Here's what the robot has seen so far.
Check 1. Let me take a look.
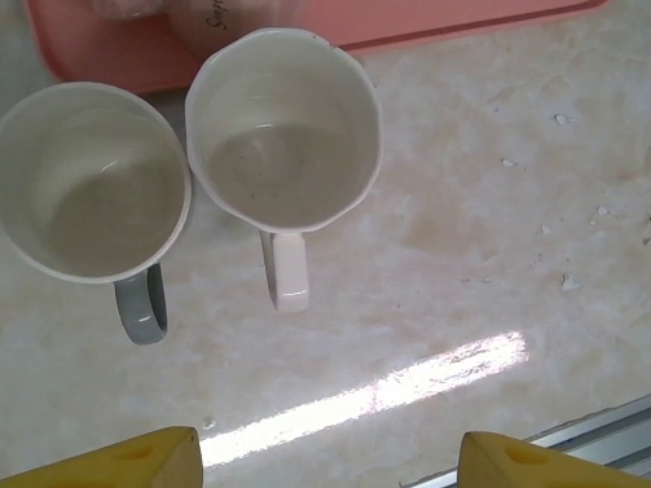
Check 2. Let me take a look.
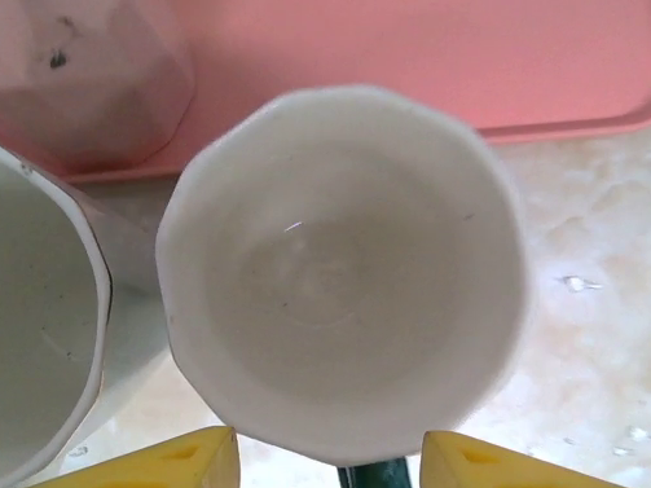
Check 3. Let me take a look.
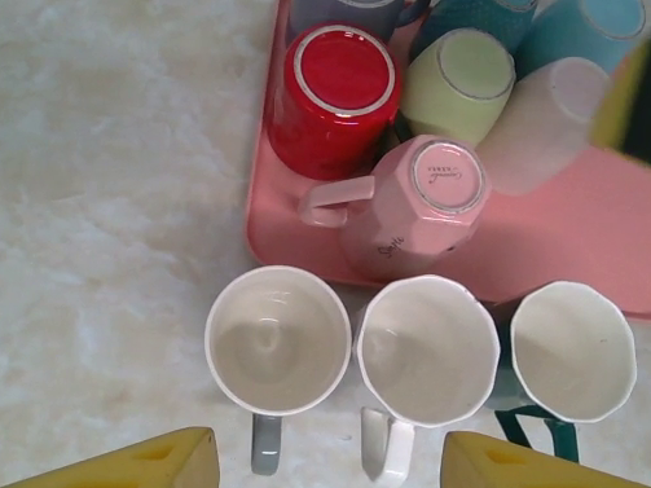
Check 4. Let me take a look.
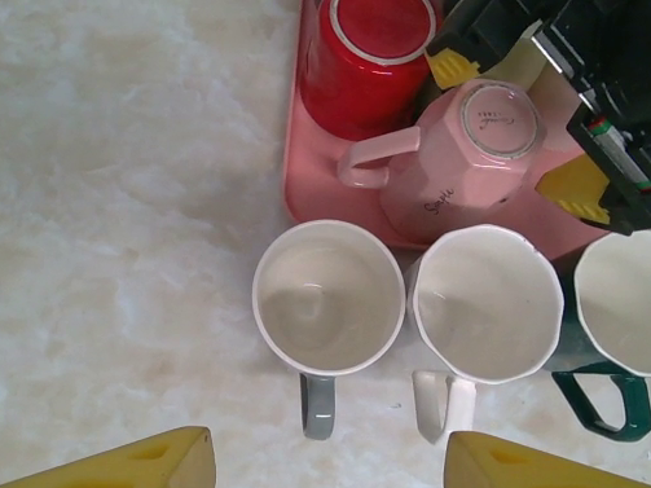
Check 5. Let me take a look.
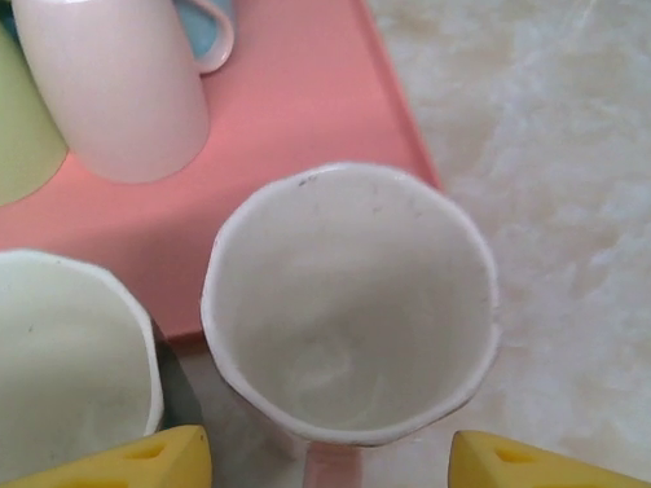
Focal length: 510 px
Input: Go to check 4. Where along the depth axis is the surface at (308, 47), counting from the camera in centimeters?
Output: around 36.5 cm
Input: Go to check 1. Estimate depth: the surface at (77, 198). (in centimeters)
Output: around 28.6 cm
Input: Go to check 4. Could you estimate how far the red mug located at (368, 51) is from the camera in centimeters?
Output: around 32.1 cm
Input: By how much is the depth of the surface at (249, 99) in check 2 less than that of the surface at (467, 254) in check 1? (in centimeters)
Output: 11.8 cm
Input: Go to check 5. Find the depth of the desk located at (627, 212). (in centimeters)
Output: around 29.4 cm
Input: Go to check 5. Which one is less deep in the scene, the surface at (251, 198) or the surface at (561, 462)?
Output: the surface at (561, 462)
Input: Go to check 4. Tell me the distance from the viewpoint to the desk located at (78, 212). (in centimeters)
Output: around 35.8 cm
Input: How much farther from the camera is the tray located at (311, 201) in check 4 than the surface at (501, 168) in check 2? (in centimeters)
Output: 26.6 cm
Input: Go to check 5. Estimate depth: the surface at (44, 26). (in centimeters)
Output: around 21.2 cm
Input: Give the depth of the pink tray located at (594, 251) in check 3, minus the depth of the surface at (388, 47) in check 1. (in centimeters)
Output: 11.8 cm
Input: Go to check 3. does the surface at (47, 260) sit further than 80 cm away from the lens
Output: no
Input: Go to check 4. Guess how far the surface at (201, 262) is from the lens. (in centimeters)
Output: around 36.0 cm
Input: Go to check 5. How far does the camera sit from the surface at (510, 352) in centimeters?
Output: around 24.8 cm
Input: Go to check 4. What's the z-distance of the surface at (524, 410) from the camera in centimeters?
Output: around 36.3 cm
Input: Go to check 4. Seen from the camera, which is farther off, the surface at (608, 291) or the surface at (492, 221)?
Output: the surface at (492, 221)
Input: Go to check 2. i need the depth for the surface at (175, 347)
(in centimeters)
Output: around 10.7 cm
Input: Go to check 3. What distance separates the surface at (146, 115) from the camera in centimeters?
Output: around 40.6 cm
